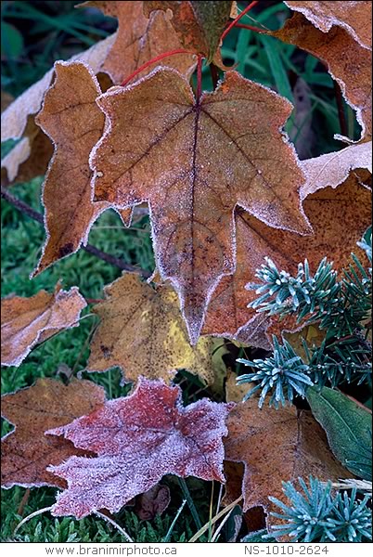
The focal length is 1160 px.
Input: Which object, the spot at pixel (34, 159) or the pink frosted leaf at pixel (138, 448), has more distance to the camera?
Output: The spot at pixel (34, 159)
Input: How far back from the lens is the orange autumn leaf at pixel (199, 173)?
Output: About 45.1 cm
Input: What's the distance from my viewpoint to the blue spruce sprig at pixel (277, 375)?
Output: About 43.4 cm
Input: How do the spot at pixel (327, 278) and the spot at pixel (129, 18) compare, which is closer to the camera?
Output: The spot at pixel (327, 278)
